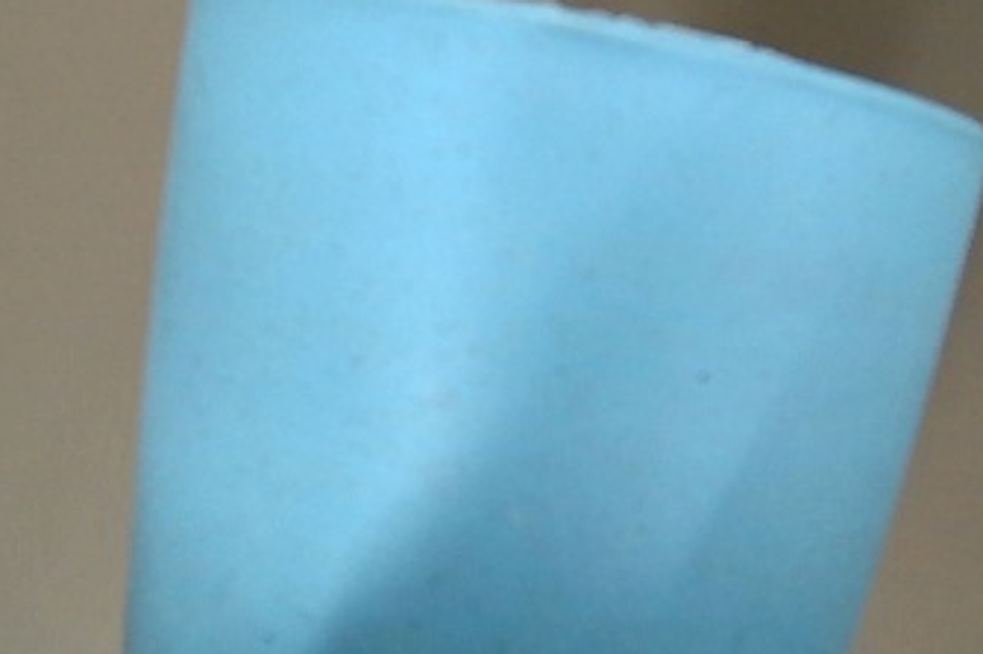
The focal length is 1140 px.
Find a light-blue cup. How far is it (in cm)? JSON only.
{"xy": [550, 318], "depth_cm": 7.9}
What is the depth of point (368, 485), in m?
0.08
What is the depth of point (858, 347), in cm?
8.8
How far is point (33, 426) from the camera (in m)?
0.46
